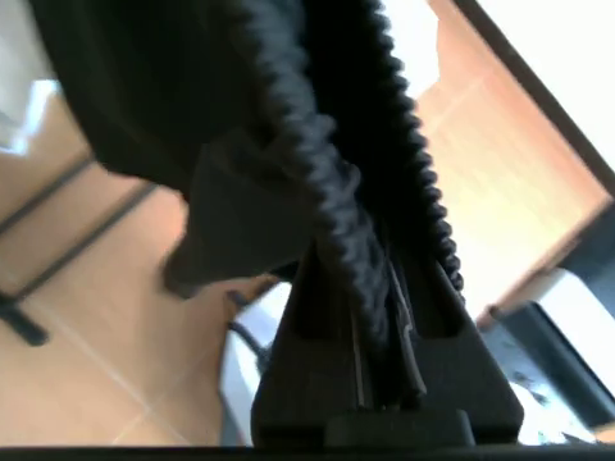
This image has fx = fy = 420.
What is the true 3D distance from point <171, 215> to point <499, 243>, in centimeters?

around 108.1 centimeters

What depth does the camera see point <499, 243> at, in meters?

around 1.433 meters

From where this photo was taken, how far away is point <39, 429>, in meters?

around 1.077 meters

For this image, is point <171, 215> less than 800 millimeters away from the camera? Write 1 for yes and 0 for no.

0

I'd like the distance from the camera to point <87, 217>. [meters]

around 1.180 meters

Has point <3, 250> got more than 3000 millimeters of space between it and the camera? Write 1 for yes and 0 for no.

0

